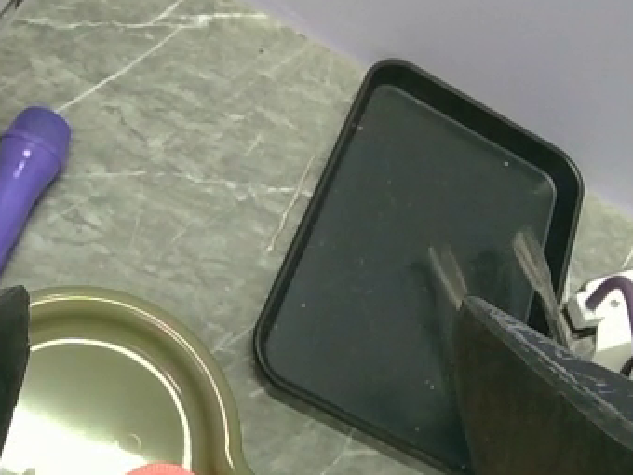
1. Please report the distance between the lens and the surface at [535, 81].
67.3 centimetres
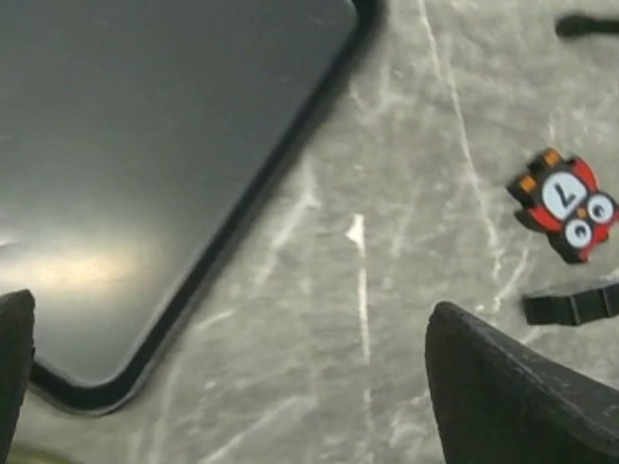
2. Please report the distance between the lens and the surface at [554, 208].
46.9 centimetres
